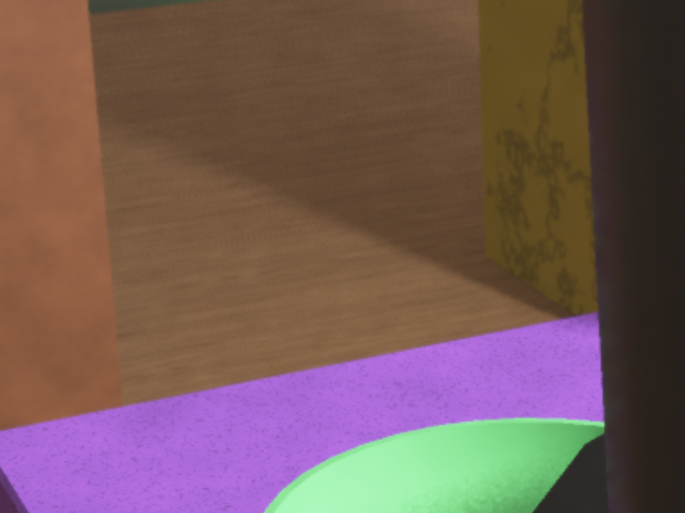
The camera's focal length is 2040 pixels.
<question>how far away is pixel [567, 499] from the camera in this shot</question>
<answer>around 337 millimeters</answer>
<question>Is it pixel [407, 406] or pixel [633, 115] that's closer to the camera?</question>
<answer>pixel [633, 115]</answer>
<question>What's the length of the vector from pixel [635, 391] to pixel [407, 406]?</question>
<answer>around 473 millimeters</answer>
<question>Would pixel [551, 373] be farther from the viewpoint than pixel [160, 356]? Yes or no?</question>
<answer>no</answer>
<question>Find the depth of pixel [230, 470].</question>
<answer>around 698 millimeters</answer>
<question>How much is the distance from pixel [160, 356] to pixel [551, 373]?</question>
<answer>around 2052 millimeters</answer>
